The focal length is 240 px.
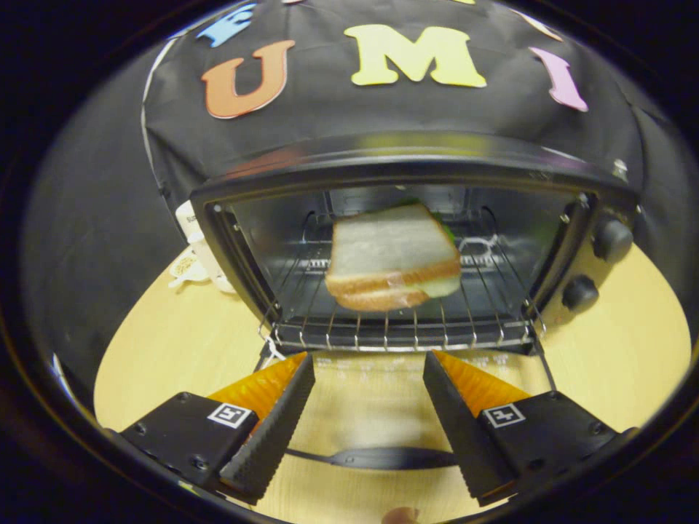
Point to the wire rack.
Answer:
[403,331]

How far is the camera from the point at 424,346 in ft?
0.601

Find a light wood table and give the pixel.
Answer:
(628, 349)

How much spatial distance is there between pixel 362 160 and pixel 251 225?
117 millimetres

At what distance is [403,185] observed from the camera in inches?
4.55

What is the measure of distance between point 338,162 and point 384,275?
9.5 centimetres

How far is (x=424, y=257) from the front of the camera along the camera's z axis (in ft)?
0.567

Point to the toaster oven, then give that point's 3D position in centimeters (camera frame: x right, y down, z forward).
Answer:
(424, 164), at (3.6, -5.6, 10.5)

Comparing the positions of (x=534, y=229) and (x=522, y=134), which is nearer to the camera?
(x=534, y=229)

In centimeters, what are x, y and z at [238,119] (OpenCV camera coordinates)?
(-33.9, -48.0, 52.2)

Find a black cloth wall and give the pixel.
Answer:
(119, 218)

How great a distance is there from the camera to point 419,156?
105mm

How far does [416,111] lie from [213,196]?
572 millimetres

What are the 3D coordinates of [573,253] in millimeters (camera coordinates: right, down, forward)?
(165, -10, 118)

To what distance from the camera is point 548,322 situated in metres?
0.169

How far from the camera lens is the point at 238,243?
172 mm

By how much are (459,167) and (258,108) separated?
2.235ft

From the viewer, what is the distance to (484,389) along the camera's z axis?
0.277 feet

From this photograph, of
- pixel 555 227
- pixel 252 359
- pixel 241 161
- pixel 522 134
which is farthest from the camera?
pixel 241 161

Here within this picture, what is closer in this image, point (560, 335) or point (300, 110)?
point (560, 335)

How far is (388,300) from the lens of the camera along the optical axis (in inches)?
6.81
